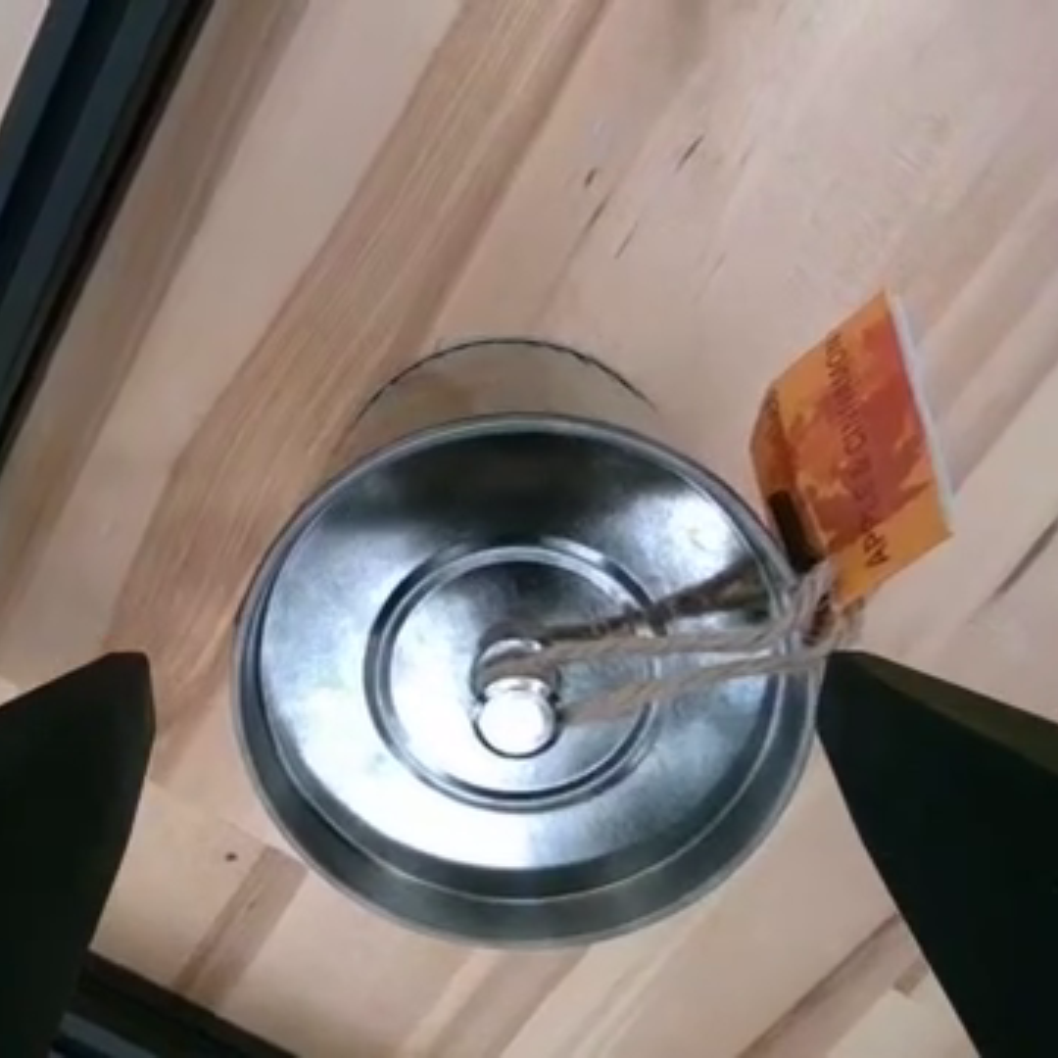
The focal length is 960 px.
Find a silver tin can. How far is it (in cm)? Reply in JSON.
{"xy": [509, 518], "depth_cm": 11.6}
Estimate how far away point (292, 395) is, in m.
0.205
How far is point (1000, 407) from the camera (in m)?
0.195
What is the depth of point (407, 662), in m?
0.123
